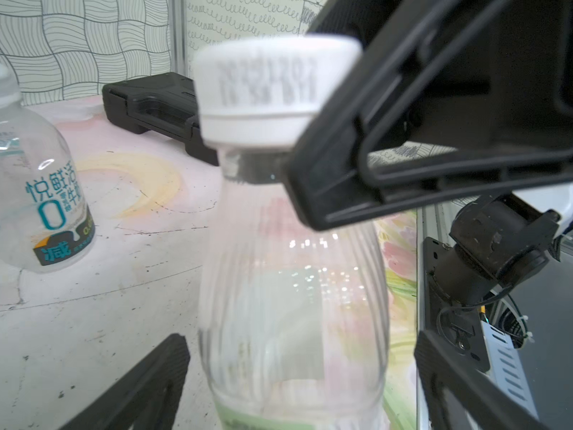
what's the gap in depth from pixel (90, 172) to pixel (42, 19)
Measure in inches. Looks like 3.1 inches.
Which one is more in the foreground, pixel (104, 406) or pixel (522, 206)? Pixel (104, 406) is closer.
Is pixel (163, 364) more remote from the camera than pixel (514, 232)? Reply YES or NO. NO
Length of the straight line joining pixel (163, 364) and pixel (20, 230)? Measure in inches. approx 8.9 inches
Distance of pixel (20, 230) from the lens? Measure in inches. 8.5 inches.
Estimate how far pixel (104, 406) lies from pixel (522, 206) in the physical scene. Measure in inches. About 13.7 inches.
